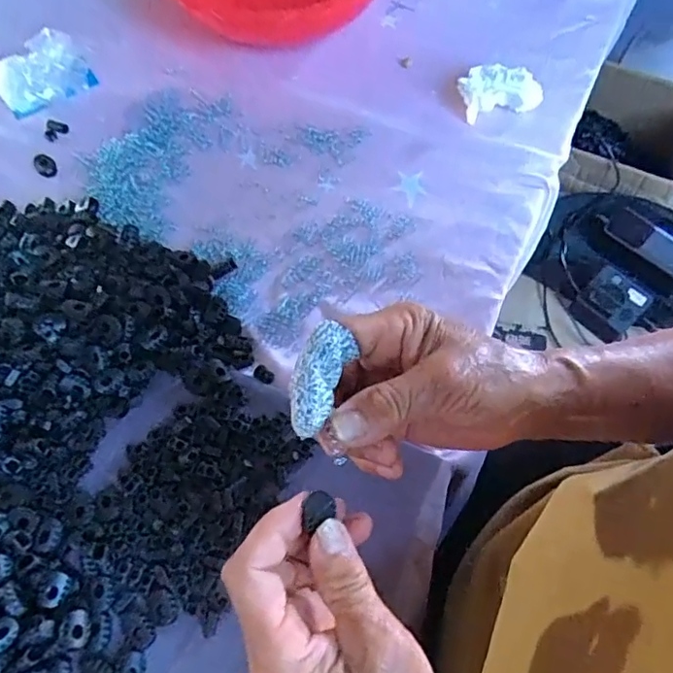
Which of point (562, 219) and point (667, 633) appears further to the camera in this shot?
point (562, 219)

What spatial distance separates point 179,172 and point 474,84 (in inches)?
11.06

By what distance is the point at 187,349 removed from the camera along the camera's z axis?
433mm

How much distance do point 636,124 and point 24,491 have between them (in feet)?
3.591

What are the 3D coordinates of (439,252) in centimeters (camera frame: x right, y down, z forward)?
(8.5, -6.8, 47.0)

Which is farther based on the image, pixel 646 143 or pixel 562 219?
pixel 646 143

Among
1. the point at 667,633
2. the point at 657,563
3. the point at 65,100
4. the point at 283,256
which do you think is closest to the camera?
the point at 667,633

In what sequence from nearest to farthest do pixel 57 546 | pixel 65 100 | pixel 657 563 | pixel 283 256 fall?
1. pixel 657 563
2. pixel 57 546
3. pixel 283 256
4. pixel 65 100

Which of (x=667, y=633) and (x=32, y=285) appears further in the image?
(x=32, y=285)

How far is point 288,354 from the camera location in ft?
1.429

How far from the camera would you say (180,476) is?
39.0cm

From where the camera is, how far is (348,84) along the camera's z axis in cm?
57.4

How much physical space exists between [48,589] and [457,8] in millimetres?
637

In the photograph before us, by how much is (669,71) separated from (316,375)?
1311mm

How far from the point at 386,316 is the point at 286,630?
0.139m

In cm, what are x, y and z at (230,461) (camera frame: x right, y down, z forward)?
(-7.2, 8.6, 39.1)

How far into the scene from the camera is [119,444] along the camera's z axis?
40.5cm

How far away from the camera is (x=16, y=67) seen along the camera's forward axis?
0.554 meters

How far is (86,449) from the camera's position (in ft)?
1.326

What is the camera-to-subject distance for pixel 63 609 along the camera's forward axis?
0.350 meters

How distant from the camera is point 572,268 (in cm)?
82.0

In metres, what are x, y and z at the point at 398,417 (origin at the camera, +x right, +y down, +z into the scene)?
(0.027, 0.035, 0.241)

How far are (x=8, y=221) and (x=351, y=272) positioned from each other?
0.283m
